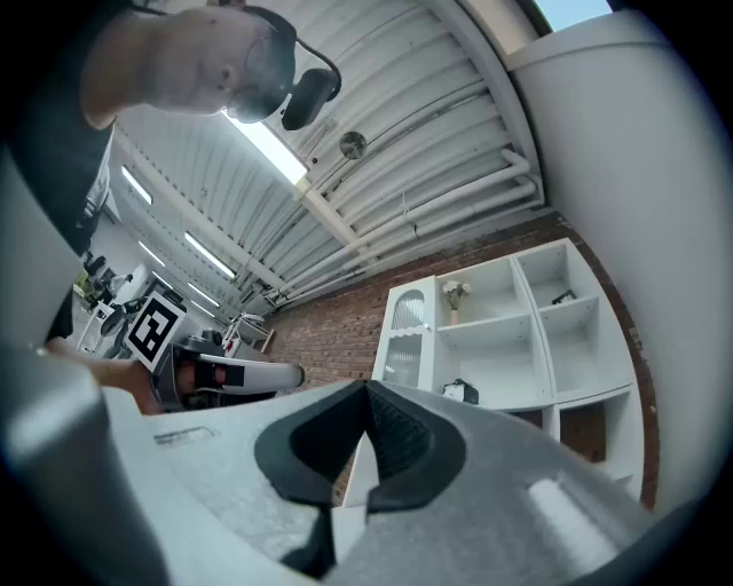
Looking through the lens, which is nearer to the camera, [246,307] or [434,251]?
[434,251]

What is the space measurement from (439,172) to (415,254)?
82.7 centimetres

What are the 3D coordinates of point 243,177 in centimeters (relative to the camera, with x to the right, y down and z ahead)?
(-162.5, -148.5, 172.9)

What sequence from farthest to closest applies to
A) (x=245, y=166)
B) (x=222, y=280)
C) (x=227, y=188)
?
(x=222, y=280) → (x=227, y=188) → (x=245, y=166)

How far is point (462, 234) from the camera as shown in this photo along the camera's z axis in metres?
1.389

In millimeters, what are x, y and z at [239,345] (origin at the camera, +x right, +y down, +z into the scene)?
(-1837, 768, 2099)

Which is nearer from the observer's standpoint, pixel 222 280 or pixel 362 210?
pixel 362 210

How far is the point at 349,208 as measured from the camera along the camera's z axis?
1881 mm

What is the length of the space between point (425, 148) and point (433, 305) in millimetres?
1371

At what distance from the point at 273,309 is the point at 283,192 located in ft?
8.955

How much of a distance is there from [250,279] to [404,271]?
3.638 meters

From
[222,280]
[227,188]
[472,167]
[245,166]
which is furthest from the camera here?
[222,280]

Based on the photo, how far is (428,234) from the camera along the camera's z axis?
4.762 ft

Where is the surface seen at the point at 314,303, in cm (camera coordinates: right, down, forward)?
(-86.4, 19.8, 271.6)

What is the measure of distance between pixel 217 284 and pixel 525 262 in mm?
6050

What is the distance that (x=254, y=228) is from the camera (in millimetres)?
2417

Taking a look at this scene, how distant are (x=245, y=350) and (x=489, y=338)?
2.820 meters

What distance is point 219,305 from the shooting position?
4.482m

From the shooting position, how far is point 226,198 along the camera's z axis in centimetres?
202.1

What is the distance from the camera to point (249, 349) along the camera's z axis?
2179 mm

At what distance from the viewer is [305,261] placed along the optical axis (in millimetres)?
2783

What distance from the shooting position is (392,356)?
2.704 ft
